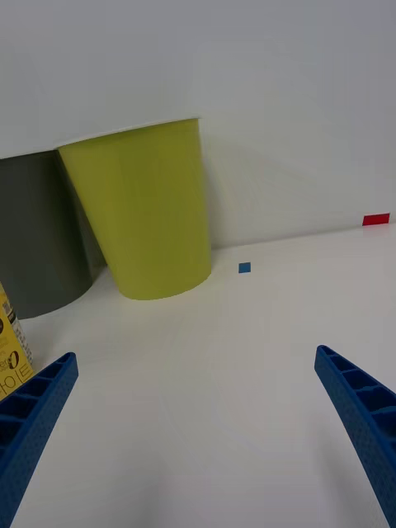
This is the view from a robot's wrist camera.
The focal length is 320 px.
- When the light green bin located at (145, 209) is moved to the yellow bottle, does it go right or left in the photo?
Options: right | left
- left
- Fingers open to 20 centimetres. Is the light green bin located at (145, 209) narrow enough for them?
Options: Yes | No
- Yes
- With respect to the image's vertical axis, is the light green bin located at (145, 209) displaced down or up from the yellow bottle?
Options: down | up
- up
